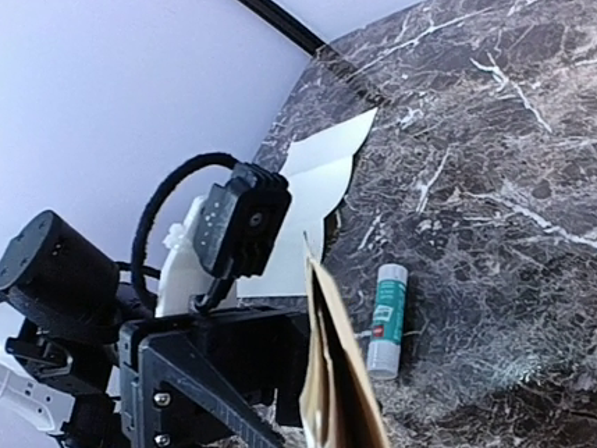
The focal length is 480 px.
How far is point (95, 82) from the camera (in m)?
0.69
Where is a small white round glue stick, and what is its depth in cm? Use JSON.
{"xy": [383, 356], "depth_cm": 34.2}
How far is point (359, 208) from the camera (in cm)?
48.6
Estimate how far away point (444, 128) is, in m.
0.44
